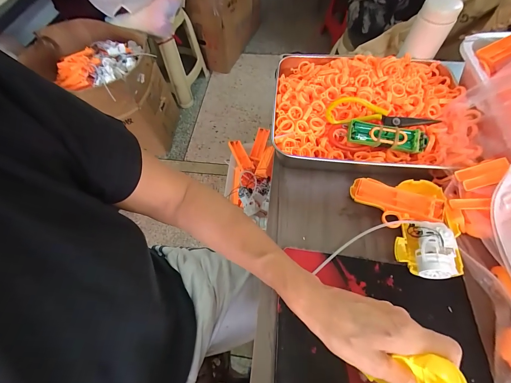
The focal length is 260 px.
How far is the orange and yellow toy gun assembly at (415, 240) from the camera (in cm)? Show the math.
Edges: (368, 178), (443, 279)
Actual size ≈ 17.2 cm
Size in the image = √((443 − 368)² + (279 − 178)²) = 126 px
Depth = focal length × actual size ÷ size in the image = 260 × 17.2 ÷ 126 = 35.5 cm
